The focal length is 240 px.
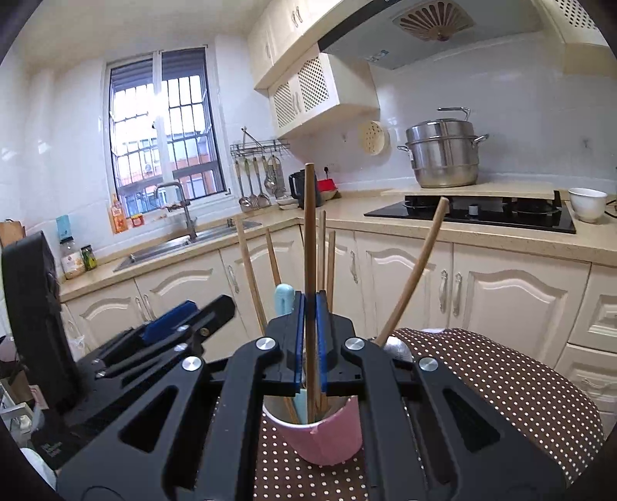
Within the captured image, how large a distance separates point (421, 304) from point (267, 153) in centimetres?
146.0

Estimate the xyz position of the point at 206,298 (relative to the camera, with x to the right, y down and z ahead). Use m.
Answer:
(-0.481, 0.281, 1.000)

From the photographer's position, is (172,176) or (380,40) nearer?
(380,40)

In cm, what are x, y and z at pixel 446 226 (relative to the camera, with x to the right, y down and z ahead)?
(37.5, -3.2, 57.9)

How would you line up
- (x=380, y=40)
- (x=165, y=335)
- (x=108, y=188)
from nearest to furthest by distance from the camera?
(x=165, y=335), (x=380, y=40), (x=108, y=188)

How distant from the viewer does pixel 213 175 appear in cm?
162.1

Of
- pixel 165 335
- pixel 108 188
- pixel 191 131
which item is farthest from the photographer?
pixel 191 131

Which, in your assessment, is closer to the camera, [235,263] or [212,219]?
[235,263]

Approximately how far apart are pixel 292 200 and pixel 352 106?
28.03 inches

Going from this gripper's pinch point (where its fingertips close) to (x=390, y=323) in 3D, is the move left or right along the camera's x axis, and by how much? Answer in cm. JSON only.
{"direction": "right", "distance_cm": 4.3}

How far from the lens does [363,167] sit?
4.951 feet

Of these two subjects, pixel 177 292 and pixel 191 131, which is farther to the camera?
pixel 191 131

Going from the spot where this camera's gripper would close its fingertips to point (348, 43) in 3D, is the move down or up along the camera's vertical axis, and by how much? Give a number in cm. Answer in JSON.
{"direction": "up", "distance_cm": 85.1}

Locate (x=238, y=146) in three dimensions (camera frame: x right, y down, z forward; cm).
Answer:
(-51.6, -65.3, 156.1)

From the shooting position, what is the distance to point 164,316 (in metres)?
0.16

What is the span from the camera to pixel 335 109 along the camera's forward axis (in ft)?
3.88

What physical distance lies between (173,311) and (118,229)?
5.020 ft

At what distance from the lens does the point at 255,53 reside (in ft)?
4.50

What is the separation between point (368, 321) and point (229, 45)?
2165 millimetres

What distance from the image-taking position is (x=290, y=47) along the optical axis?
104.3 centimetres

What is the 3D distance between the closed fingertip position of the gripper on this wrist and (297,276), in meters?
1.14

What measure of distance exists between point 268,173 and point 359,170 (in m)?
0.66

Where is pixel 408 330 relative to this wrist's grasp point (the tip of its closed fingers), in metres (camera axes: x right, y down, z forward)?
(0.172, 0.127, 0.243)

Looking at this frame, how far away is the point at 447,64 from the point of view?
0.77 metres

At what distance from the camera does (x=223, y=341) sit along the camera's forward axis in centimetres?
106.3

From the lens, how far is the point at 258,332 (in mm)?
1163

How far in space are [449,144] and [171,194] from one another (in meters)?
1.51
